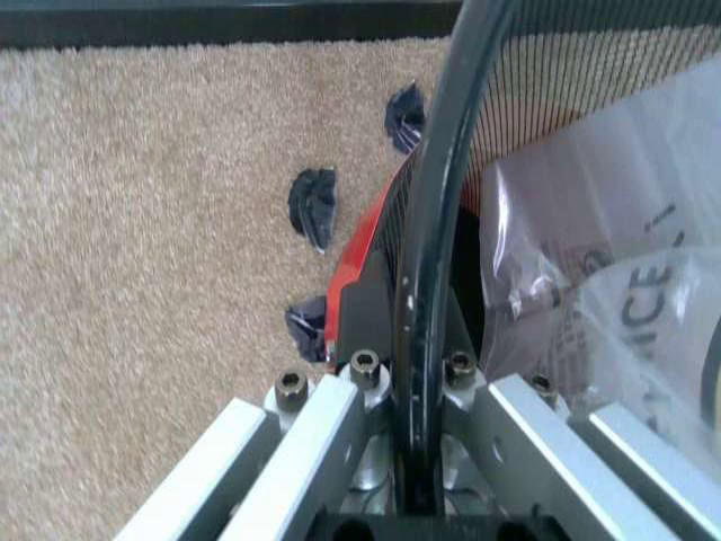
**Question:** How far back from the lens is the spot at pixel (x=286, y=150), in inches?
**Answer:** It's about 14.7 inches away.

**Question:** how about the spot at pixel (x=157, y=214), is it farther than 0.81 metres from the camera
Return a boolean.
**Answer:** false

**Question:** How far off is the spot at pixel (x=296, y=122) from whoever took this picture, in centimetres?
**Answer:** The spot at pixel (x=296, y=122) sits about 37.7 centimetres away.

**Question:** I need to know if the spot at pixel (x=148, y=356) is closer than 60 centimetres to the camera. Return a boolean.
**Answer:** true

